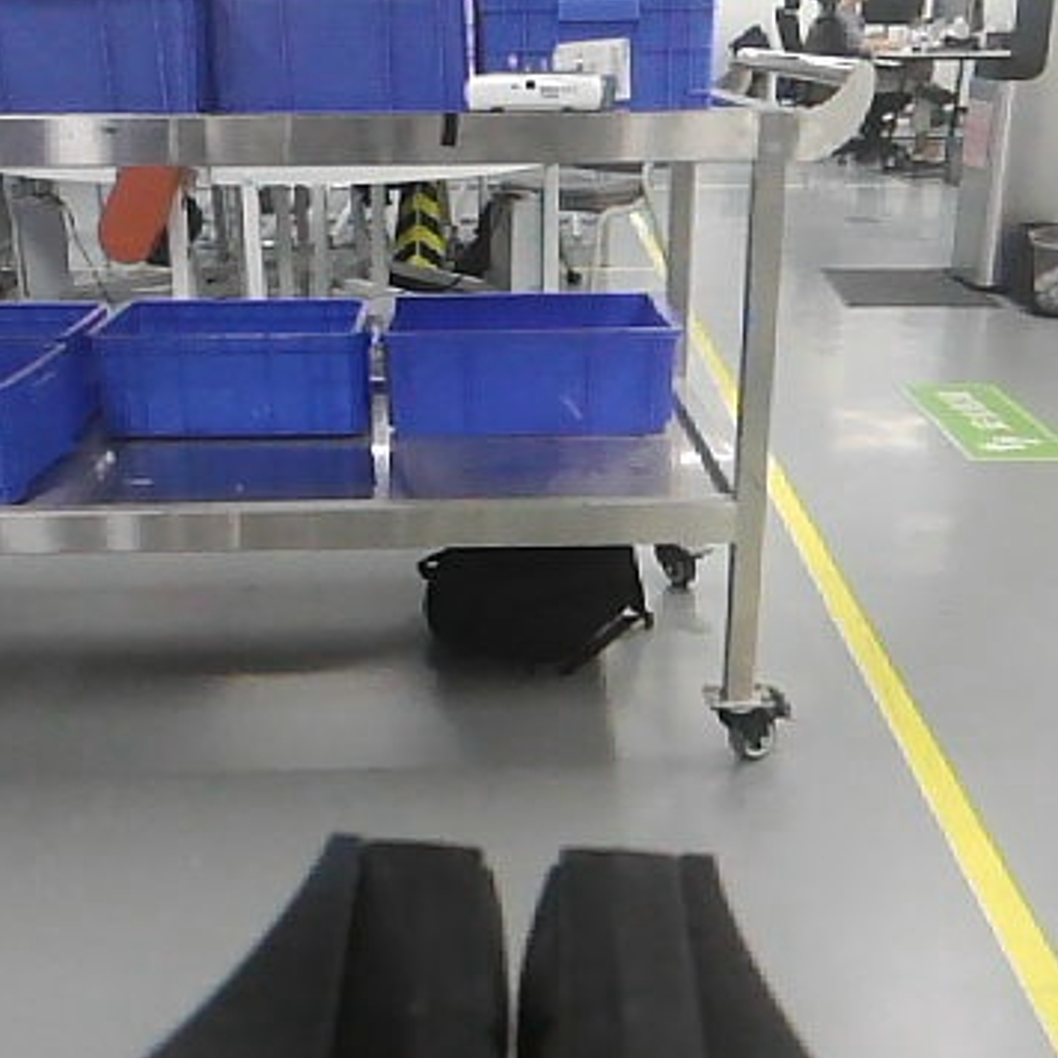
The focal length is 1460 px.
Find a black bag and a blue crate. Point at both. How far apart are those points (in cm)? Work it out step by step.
Black bag: pixel (533, 607), depth ≈ 230.3 cm
Blue crate: pixel (482, 364), depth ≈ 222.9 cm
Gap across the image ≈ 37.9 cm
Depth gap = 230.3 - 222.9 = 7.4 cm
Distance = √(gap across the image² + depth gap²) = √(37.9² + 7.4²) = 38.6 cm
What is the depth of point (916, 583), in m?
2.675
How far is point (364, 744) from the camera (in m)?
2.111
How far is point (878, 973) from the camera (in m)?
1.600
